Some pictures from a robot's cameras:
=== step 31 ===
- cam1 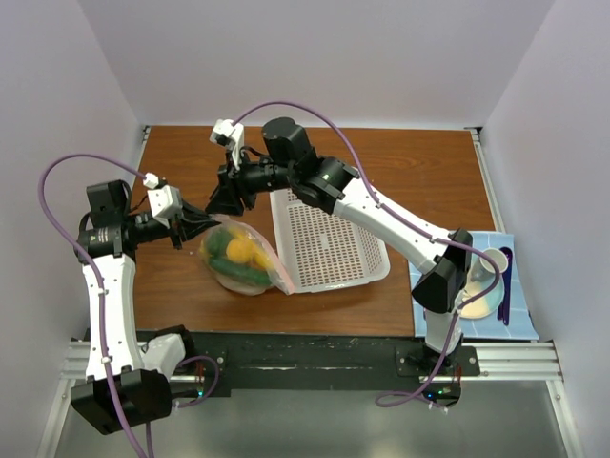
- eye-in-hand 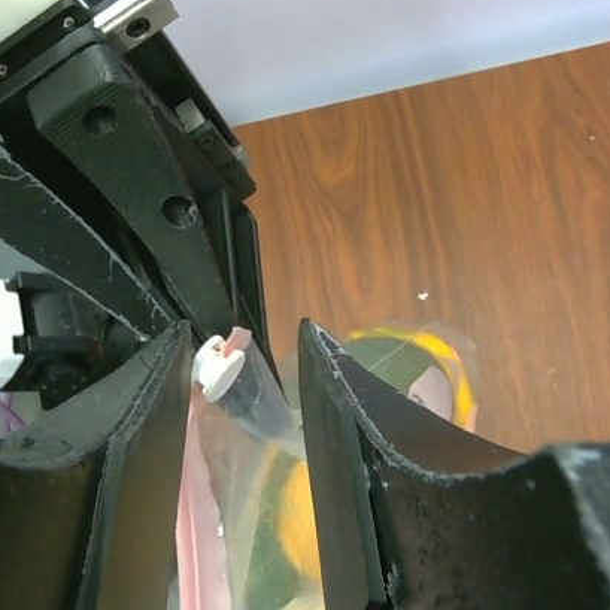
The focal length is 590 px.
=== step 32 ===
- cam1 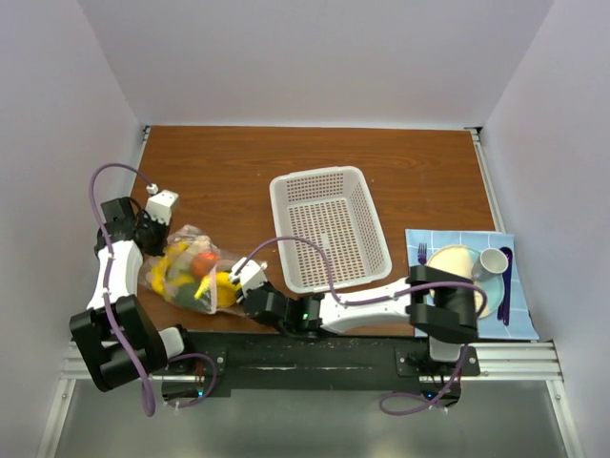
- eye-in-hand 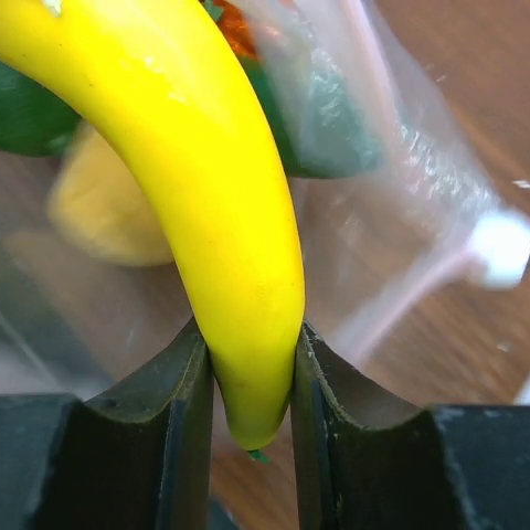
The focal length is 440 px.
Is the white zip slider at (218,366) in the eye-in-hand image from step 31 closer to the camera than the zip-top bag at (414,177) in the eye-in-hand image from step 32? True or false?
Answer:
true
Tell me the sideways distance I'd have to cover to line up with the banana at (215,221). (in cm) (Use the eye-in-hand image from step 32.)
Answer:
left by 0.7
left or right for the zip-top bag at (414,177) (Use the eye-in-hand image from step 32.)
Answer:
right
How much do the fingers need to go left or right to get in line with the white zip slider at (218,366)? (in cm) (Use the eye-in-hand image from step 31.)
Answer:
left by 0.7
